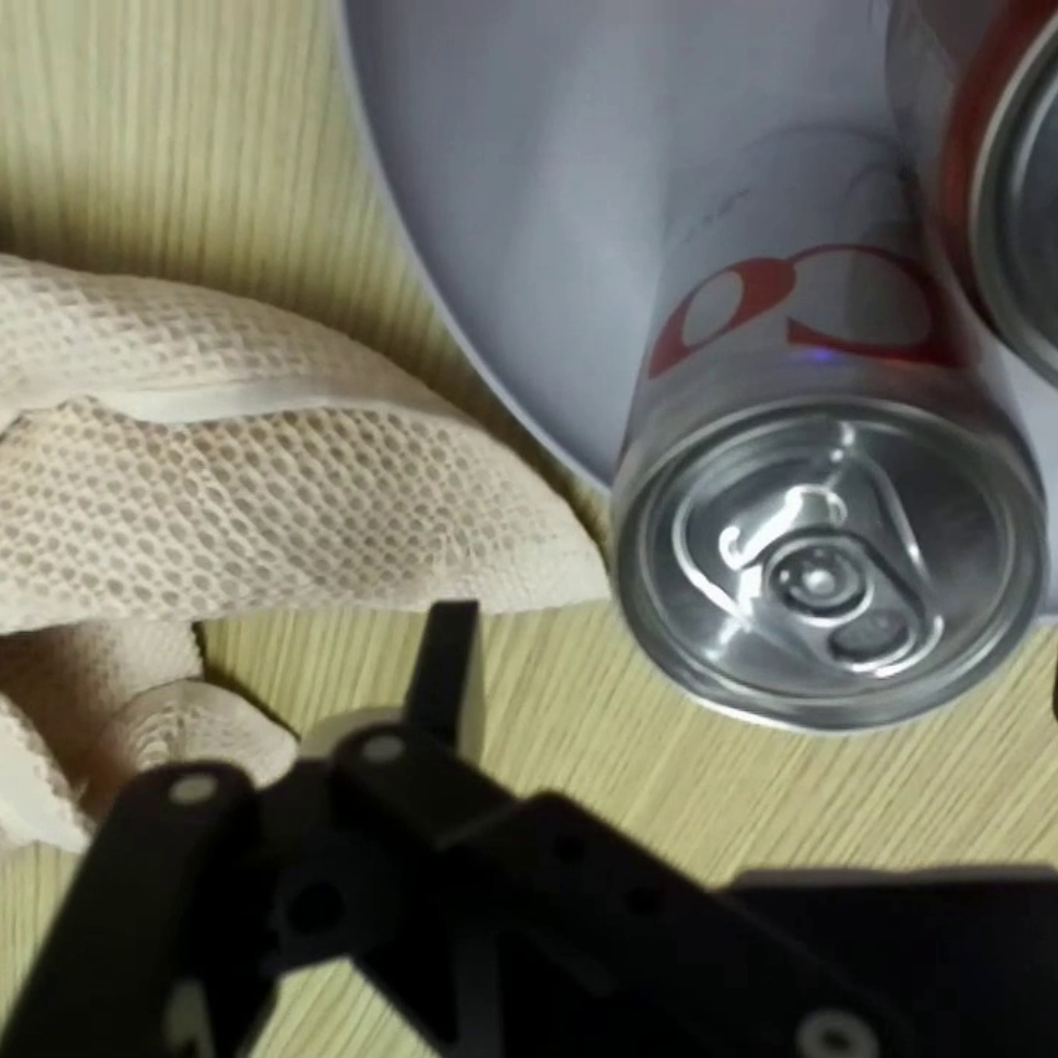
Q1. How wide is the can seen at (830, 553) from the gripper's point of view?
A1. 1.8 inches.

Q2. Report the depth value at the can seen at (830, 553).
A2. 5.2 inches.

